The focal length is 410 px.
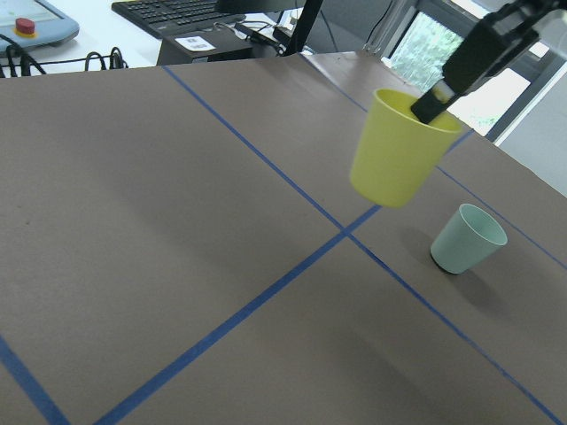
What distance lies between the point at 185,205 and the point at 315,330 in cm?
20.0

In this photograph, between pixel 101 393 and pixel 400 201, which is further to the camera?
pixel 400 201

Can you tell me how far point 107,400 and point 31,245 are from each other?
6.01 inches

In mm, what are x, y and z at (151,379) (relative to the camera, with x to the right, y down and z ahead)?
(-104, 129, 322)

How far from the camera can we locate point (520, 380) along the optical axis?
0.508m

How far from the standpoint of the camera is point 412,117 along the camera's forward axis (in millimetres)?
381

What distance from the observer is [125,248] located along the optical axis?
39.6cm

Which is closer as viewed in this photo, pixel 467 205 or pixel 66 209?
pixel 66 209

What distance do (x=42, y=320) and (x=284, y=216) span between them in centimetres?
29.6

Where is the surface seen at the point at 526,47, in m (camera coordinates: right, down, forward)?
(0.199, -0.136, 0.334)

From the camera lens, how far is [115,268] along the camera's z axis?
376 millimetres

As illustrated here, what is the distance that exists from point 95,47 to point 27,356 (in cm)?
63.8

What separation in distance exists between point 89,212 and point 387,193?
0.290 meters

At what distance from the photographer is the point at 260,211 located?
0.519 metres

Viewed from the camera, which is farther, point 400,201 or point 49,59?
point 49,59

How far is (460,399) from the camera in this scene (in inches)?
17.47

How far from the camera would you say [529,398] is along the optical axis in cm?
49.1

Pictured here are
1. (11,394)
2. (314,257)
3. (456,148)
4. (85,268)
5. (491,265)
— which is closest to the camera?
(11,394)

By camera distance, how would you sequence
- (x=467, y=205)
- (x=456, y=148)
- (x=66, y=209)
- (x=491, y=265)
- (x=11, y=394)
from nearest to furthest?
(x=11, y=394), (x=66, y=209), (x=467, y=205), (x=491, y=265), (x=456, y=148)

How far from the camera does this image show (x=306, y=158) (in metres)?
0.659

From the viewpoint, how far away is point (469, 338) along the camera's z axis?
522 mm

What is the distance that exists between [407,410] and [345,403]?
70 mm

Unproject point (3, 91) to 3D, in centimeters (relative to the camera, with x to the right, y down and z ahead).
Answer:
(-32.1, -14.1, 47.0)
